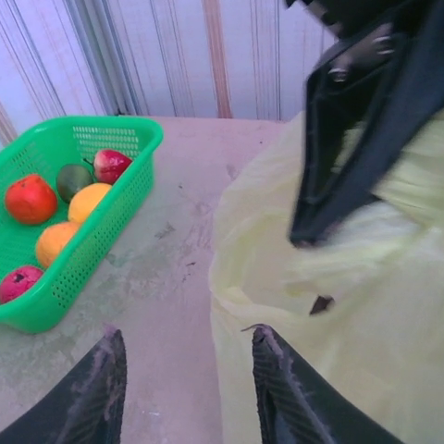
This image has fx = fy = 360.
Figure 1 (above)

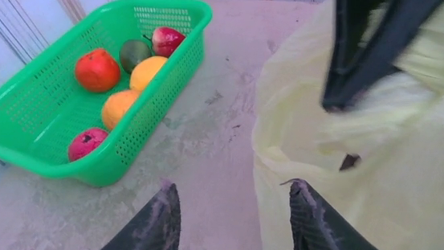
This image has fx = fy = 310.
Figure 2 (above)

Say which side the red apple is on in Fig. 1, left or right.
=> Left.
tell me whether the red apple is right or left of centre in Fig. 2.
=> Left.
